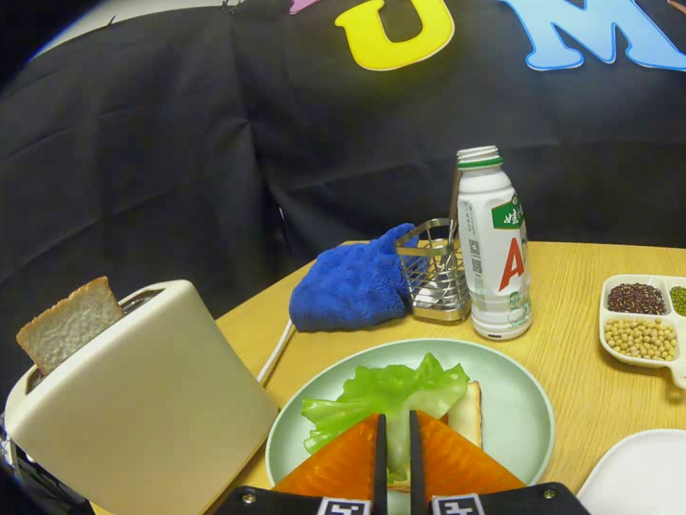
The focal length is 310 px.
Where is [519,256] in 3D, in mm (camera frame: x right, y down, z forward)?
(149, -5, 238)

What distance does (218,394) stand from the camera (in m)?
0.202

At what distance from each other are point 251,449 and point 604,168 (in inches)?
27.44

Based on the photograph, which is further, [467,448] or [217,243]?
[217,243]

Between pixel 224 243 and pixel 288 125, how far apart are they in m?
0.455

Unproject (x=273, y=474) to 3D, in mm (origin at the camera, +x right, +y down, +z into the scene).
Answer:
(-57, 165, 162)

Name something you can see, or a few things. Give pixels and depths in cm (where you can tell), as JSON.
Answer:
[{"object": "white bottle", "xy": [494, 251], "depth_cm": 24.1}, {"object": "pale green plate", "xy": [518, 394], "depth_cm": 17.1}, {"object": "round wooden table", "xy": [590, 385], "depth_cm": 16.5}, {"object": "blue cloth", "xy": [350, 287], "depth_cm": 37.7}, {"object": "white tray", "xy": [666, 489]}, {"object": "cream toaster", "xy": [149, 414], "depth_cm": 15.2}]

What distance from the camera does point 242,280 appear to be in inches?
39.34

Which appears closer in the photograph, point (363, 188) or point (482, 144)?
point (482, 144)

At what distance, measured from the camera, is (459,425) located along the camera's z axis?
155 mm

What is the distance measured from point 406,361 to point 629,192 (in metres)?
0.545

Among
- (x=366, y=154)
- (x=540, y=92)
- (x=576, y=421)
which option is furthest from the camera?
(x=366, y=154)

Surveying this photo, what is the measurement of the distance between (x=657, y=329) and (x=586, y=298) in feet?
0.362

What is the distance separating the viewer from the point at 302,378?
1.013 feet

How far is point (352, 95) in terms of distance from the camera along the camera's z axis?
0.692 meters

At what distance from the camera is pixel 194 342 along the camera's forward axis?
197mm

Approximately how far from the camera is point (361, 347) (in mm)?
333

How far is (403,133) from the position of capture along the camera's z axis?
65.8 cm
